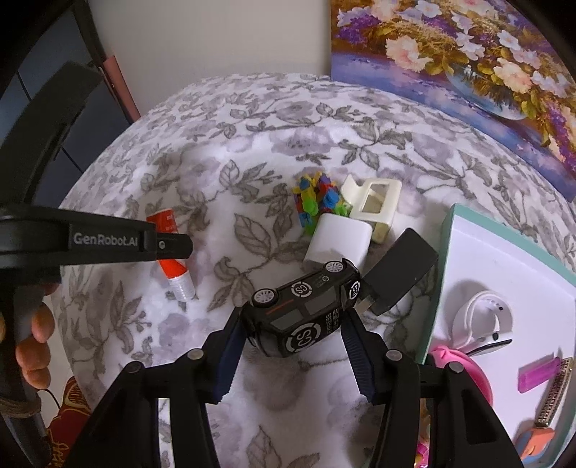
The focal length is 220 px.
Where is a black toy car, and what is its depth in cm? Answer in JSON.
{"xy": [287, 319], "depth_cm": 9.1}
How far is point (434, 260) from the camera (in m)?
0.121
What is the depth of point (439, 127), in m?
0.243
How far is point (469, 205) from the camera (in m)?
0.171
